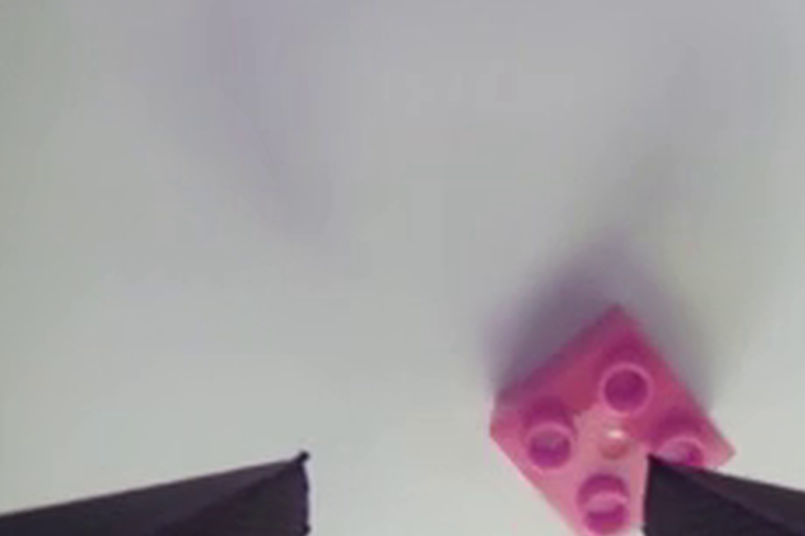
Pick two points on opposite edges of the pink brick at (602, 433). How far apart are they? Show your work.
True size ≈ 3.3 cm
Opposite edges: (535, 485), (677, 377)
Size in pixels = √((677 - 535)² + (485 - 377)²) = 178 px
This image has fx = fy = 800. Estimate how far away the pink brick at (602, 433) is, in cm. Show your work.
Depth = focal length · true size / size in pixels = 800 · 3.3 / 178 = 14.8 cm
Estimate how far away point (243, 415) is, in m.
0.157
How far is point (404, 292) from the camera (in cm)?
15.3
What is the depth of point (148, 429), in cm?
15.8
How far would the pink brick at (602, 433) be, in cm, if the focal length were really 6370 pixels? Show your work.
Depth = focal length · true size / size in pixels = 6370 · 3.3 / 178 = 118.1 cm
